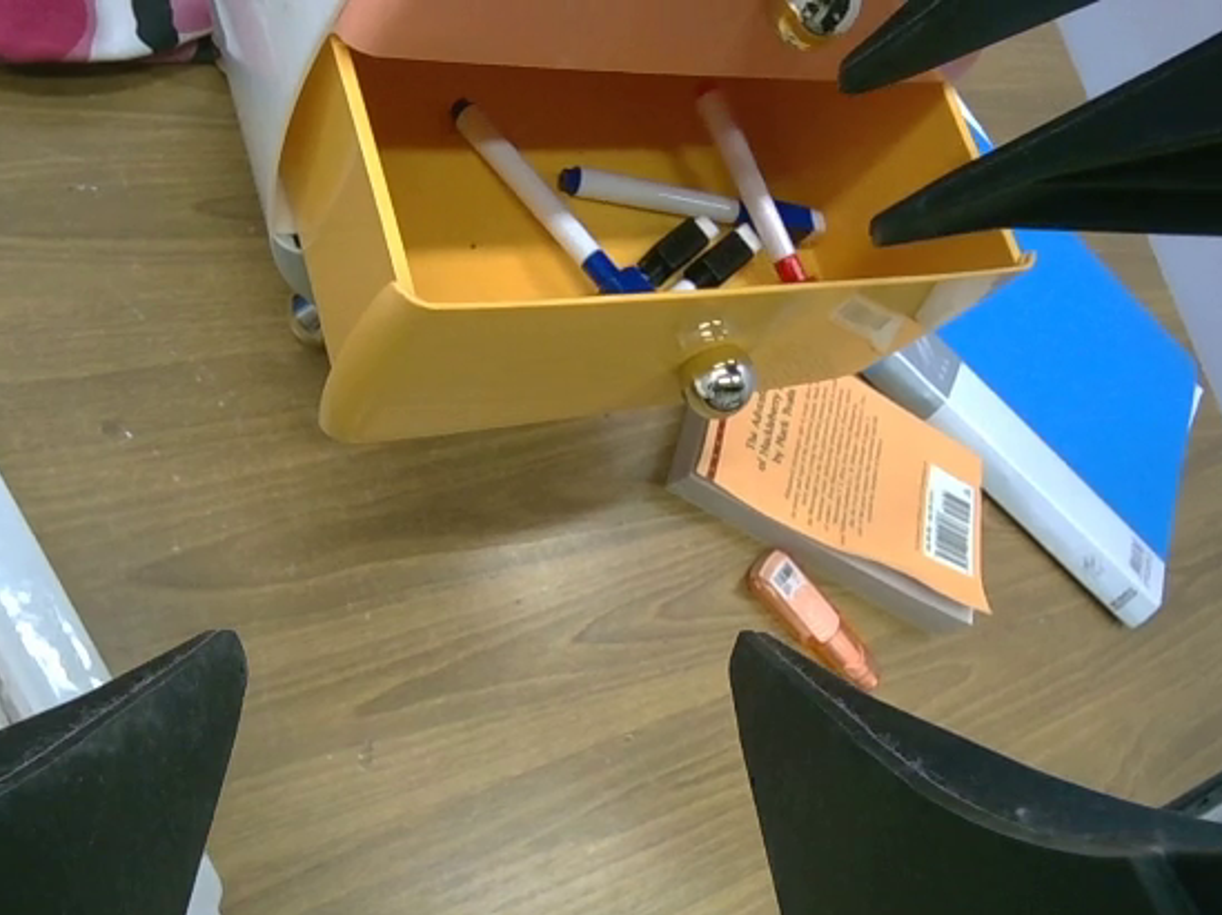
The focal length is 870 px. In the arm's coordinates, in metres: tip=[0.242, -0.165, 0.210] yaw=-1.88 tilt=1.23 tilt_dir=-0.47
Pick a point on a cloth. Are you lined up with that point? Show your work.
Cloth: at (14, 38)
Going straight down, the gripper lands at: (289, 749)
Gap right in the image ≈ -0.126 m
Gap up in the image ≈ 0.250 m
Image right, in the arm's axes = (cos(yaw), sin(yaw)) = (cos(-1.88), sin(-1.88)) = (-0.304, -0.953)
Image up, in the arm's axes = (-sin(yaw), cos(yaw)) = (0.953, -0.304)
Move = gap right × image right + gap up × image up = -0.126 × (-0.304, -0.953) + 0.250 × (0.953, -0.304) = (0.277, 0.044) m
Goal = tip + move = (0.242, -0.165) + (0.277, 0.044) = (0.519, -0.121) m
Distance to move = √(0.277² + 0.044²) = 0.280 m
Lined up (within 0.02 m)? 0.280 ≥ 0.02, so no
